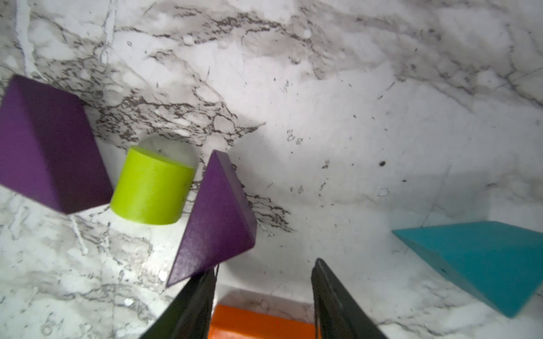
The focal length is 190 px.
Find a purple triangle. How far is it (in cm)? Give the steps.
Location: (217, 217)
Opposite edges: (189, 217), (255, 240)
Size in the image = √((255 − 189)² + (240 − 217)²) = 70 px
Actual size ≈ 2.9 cm
Distance from the camera = focal length × actual size / size in the image = 190 × 2.9 / 70 = 7.9 cm
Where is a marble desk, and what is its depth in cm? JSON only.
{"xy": [353, 117], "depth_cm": 10.7}
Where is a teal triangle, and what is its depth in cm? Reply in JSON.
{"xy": [484, 264], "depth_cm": 8.0}
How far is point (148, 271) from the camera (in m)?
0.106
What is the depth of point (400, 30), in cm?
10.7
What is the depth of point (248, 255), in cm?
10.6
